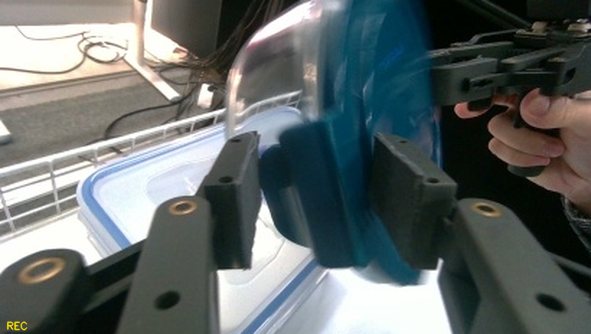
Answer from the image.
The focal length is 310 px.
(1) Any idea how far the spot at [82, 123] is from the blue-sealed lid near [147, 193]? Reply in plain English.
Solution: Somewhere around 151.5 centimetres.
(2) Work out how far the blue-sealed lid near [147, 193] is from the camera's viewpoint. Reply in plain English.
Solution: Around 17.4 centimetres.
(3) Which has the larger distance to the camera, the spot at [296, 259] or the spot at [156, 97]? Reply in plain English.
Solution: My answer is the spot at [156, 97].
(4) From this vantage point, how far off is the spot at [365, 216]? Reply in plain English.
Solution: 12.0 centimetres.
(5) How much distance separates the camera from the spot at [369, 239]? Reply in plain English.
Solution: Depth: 12.6 centimetres.
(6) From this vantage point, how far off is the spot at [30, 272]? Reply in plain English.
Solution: 5.8 centimetres.
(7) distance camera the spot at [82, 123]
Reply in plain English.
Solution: That's 139.4 centimetres.
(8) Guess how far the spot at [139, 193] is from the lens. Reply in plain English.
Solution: It's about 17.2 centimetres away.
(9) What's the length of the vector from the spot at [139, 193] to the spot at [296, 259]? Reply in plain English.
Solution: roughly 9.4 centimetres
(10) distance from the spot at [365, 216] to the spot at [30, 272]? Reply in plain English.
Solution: Somewhere around 9.8 centimetres.
